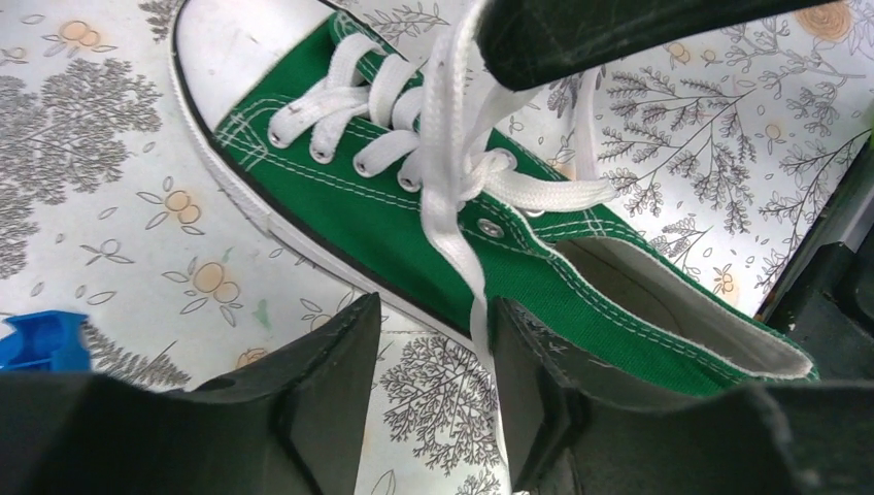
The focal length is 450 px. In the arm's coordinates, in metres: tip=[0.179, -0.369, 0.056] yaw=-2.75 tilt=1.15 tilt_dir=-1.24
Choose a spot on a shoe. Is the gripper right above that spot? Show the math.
Shoe: pixel (399, 193)
Going straight down, the gripper lands at: (425, 315)
Error right in the picture ≈ -0.013 m
Error up in the picture ≈ 0.040 m
Picture right, in the arm's axes = (cos(yaw), sin(yaw)) = (cos(-2.75), sin(-2.75)) = (-0.924, -0.382)
Picture up, in the arm's axes = (-sin(yaw), cos(yaw)) = (0.382, -0.924)
Move = error right * picture right + error up * picture up = -0.013 * (-0.924, -0.382) + 0.040 * (0.382, -0.924) = (0.027, -0.032) m
Goal = tip + move = (0.179, -0.369) + (0.027, -0.032) = (0.206, -0.401) m
Distance to move = sqrt(0.027^2 + (-0.032)^2) = 0.042 m
Lined up (within 0.02 m)? 0.042 >= 0.02, so no
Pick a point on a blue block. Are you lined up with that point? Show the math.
Blue block: pixel (43, 348)
Going straight down, the gripper lands at: (425, 315)
Error right in the picture ≈ -0.137 m
Error up in the picture ≈ -0.014 m
Picture right, in the arm's axes = (cos(yaw), sin(yaw)) = (cos(-2.75), sin(-2.75)) = (-0.924, -0.382)
Picture up, in the arm's axes = (-sin(yaw), cos(yaw)) = (0.382, -0.924)
Move = error right * picture right + error up * picture up = -0.137 * (-0.924, -0.382) + (-0.014) * (0.382, -0.924) = (0.121, 0.065) m
Goal = tip + move = (0.179, -0.369) + (0.121, 0.065) = (0.300, -0.304) m
Distance to move = sqrt(0.121^2 + 0.065^2) = 0.137 m
Lined up (within 0.02 m)? 0.137 >= 0.02, so no
